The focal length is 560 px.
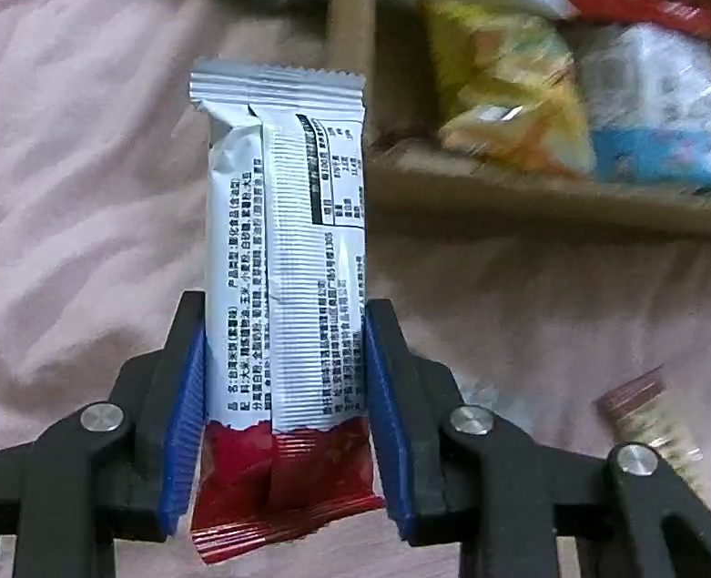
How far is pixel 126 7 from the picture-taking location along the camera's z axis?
0.266 metres

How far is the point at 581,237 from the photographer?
0.258 meters

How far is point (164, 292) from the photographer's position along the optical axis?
0.210 m

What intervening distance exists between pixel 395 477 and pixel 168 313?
0.146 metres

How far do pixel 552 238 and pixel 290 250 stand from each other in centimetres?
18.5

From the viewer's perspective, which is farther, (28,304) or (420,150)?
(420,150)

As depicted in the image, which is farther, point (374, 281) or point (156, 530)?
point (374, 281)

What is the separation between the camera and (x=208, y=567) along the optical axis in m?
0.181

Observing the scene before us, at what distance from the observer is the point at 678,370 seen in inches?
9.67

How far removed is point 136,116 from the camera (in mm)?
243

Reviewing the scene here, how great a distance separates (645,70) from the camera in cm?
22.7

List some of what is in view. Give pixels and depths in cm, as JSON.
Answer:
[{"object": "cardboard box", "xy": [600, 198], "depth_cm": 17.9}, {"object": "pink bed", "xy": [63, 98], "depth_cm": 23.7}]

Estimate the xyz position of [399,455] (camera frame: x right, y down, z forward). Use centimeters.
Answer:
(0.7, 2.4, 7.8)

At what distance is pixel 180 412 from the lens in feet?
0.264

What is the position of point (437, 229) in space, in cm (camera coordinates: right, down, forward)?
(3.7, -2.6, 24.8)

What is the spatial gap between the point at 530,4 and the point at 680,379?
7.57 inches

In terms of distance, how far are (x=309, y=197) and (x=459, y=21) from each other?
155 millimetres

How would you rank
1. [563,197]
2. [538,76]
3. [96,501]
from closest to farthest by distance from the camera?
[96,501]
[563,197]
[538,76]
